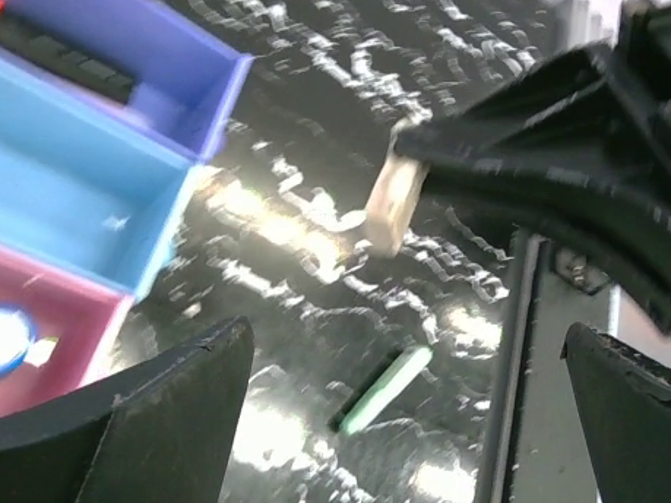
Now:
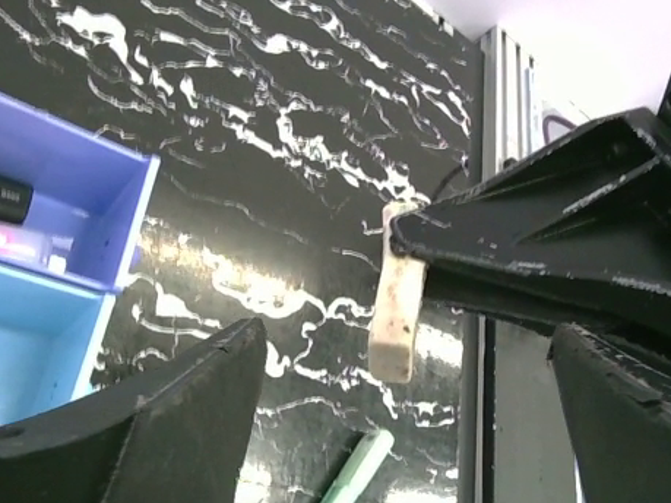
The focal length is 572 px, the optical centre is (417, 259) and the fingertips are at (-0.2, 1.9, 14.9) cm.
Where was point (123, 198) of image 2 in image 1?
[214, 92]
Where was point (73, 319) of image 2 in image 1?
[160, 191]
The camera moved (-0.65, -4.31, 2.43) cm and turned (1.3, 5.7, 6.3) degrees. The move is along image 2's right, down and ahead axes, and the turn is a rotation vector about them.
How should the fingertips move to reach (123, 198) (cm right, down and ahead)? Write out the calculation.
Match in image 1: (214, 92)
Lens distortion: small
Without the rotation = (214, 92) rotated by (-1.3, -5.7, -6.3) degrees = (132, 126)
Shift in y = 126 - 198 = -72 px
Pixels from centre = 126 - 259 = -133 px
Depth = (focal length × move down - pixels from centre × move ahead) / shift = (572 × (-4.31) - (-133) × 2.43) / (-72) = (-2465.32 - (-323.19)) / (-72) = -2142.13 / (-72) = 29.8 cm
Right of the camera ≈ -15.4 cm
Down from the camera ≈ -3.3 cm
Offset = (right, down, depth) - fingertips = (-15.4, -3.3, 29.8) - (-0.2, 1.9, 14.9) = (-15.2, -5.2, 14.9) cm
Between the fingers? no
